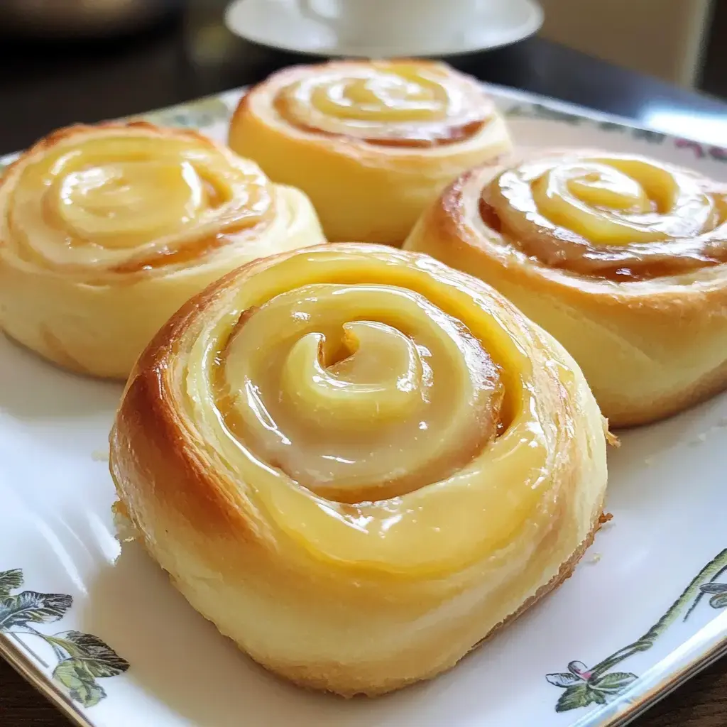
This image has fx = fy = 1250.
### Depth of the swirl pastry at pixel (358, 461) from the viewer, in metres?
0.226 metres

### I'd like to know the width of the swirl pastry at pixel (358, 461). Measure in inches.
3.6 inches

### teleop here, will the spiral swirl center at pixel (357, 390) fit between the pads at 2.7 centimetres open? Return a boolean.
false

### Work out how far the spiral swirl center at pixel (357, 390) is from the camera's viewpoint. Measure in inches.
9.2 inches

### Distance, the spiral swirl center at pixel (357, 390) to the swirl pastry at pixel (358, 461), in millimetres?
15 millimetres

